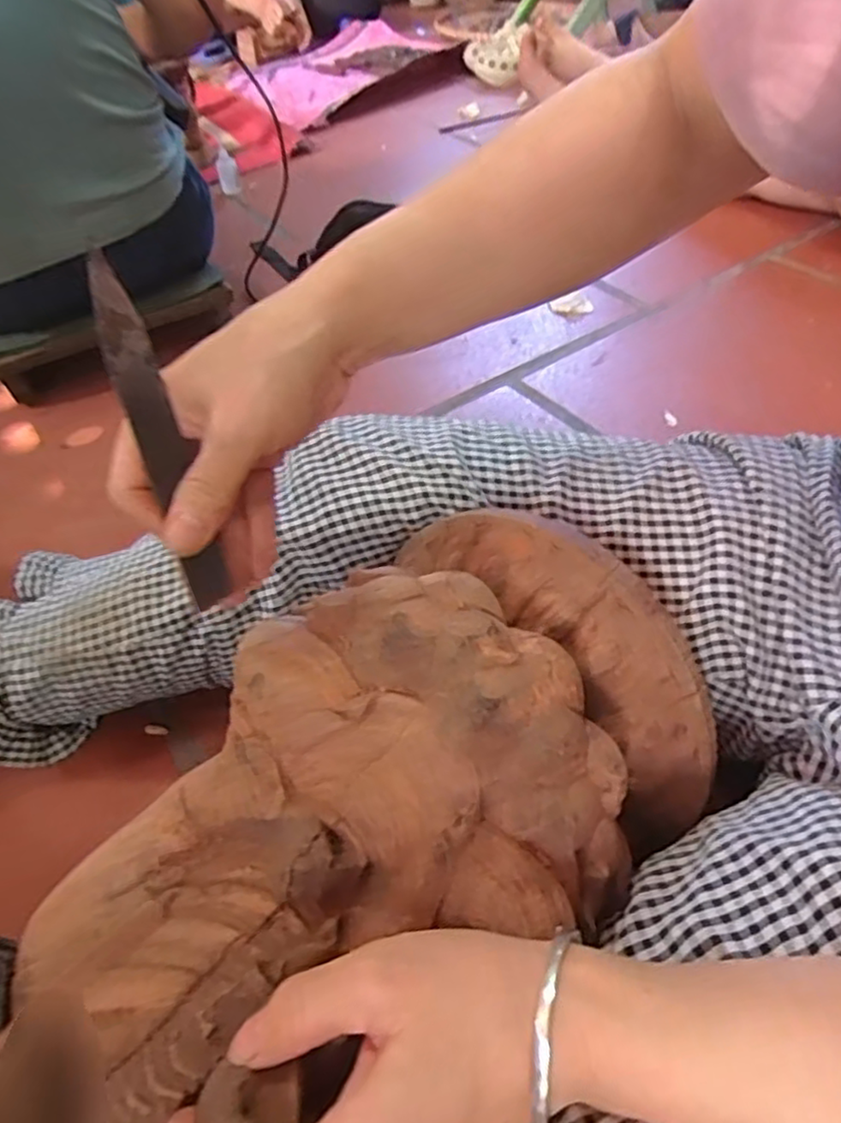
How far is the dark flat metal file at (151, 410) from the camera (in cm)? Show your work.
Edge pixels: (93, 253), (225, 598)
Real size ~ 15.4 cm
Size in pixels = sqrt((225 - 93)**2 + (598 - 253)**2) = 369 px
Focal length ~ 680 px
Depth = focal length * real size / size in pixels = 680 * 15.4 / 369 = 28.4 cm
